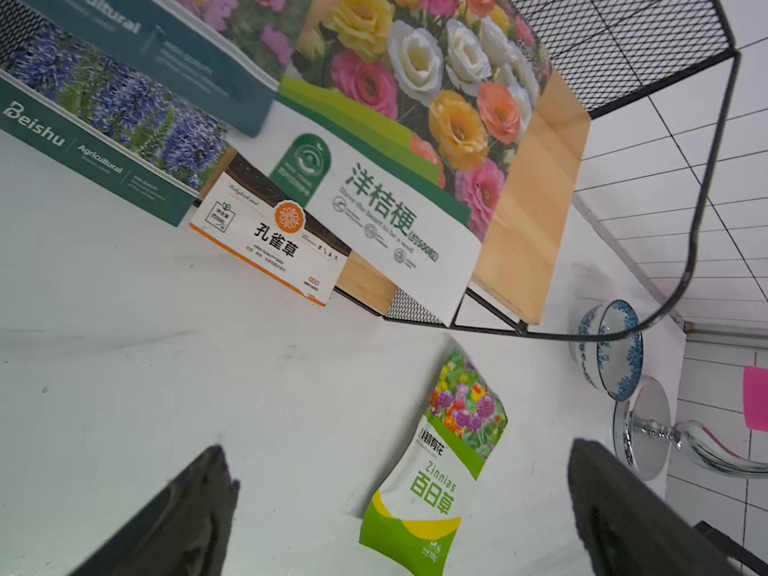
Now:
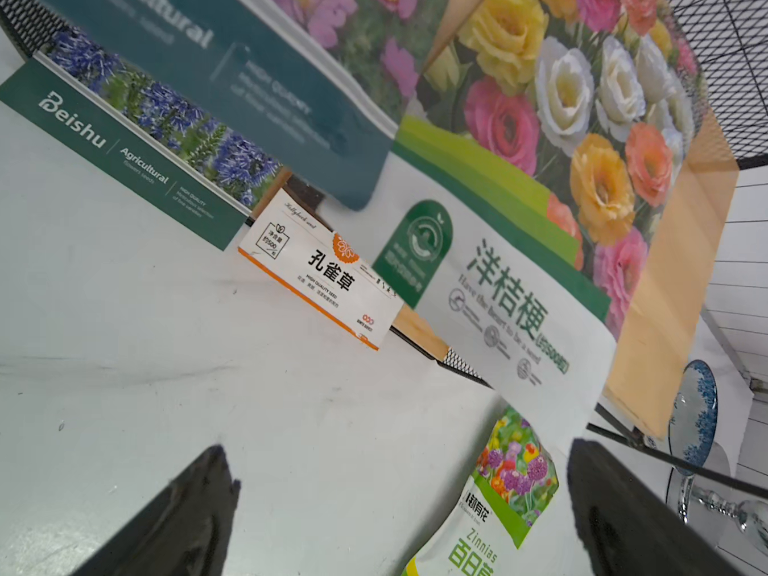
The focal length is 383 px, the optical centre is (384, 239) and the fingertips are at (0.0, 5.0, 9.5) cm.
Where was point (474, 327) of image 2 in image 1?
[355, 224]
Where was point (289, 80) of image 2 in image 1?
[195, 52]
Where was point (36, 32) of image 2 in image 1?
out of view
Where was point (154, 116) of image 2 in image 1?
[105, 117]
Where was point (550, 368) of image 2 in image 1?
[422, 256]
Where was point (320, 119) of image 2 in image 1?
[219, 77]
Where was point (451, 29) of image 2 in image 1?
[317, 18]
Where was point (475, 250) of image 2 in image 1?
[351, 170]
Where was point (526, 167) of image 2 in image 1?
[389, 113]
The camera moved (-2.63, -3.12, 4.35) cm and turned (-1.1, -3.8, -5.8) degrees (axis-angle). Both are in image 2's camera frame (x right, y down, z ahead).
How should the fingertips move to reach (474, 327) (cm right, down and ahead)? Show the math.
Match in image 1: (355, 224)
Lens distortion: small
With the camera's turn undone = (355, 224) rotated by (1.1, 3.8, 5.8) degrees = (382, 215)
Disparity in y = 215 - 327 = -112 px
Pixels from centre = 215 - 239 = -24 px
Depth = (focal length * move down - pixels from centre * move ahead) / disparity = (383 * (-3.12) - (-24) * 4.35) / (-112) = (-1194.96 - (-104.4)) / (-112) = -1090.56 / (-112) = 9.7 cm
Right of the camera = (x - centre x) * depth / focal length = (474 - 384) * 9.7 / 383 = 2.3 cm
Down from the camera = (y - centre y) * depth / focal length = (327 - 239) * 9.7 / 383 = 2.2 cm
Offset = (right, down, depth) - fingertips = (2.3, 2.2, 9.7) - (0.0, 5.0, 9.5) = (2.3, -2.8, 0.2) cm
Between the fingers? no
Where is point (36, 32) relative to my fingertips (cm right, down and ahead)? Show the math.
Match in image 1: out of view, so can't triangulate
Estimated depth ~ 17.9 cm
Right of the camera ~ -16.4 cm
Down from the camera ~ -9.1 cm
Offset = (right, down, depth) - fingertips = (-16.4, -9.1, 17.9) - (0.0, 5.0, 9.5) = (-16.4, -14.1, 8.4) cm
Between the fingers? no
